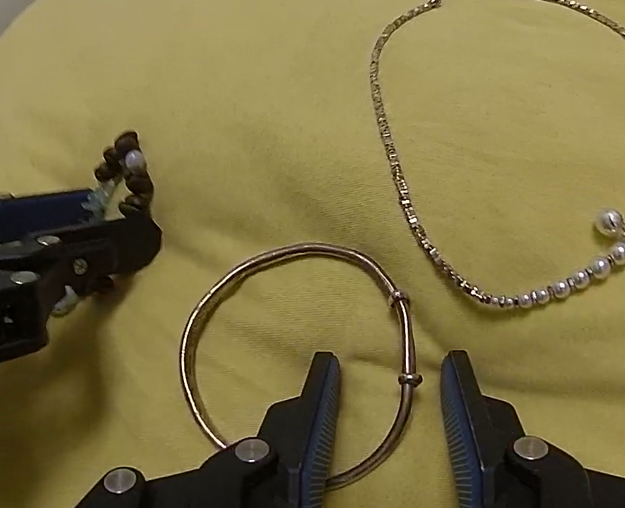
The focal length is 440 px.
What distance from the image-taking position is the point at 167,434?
0.356ft

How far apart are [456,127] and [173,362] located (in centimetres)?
10.7

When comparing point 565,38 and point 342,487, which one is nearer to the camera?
point 342,487

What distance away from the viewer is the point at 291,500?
0.068m

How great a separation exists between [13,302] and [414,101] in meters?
0.132

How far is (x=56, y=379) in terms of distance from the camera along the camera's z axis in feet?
0.432

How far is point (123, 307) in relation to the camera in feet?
0.439

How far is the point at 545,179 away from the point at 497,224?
21 millimetres

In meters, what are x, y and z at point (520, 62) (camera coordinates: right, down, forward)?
(0.070, -0.067, 0.131)

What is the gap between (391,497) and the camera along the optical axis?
8.4 centimetres

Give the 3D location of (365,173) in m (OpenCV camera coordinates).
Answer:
(0.015, -0.023, 0.125)

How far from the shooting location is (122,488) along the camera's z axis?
0.223ft

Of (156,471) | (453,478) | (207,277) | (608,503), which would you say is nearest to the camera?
(608,503)

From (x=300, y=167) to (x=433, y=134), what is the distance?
0.042 m

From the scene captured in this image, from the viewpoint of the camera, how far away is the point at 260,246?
0.126m

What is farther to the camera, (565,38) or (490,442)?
(565,38)

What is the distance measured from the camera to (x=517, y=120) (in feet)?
0.389
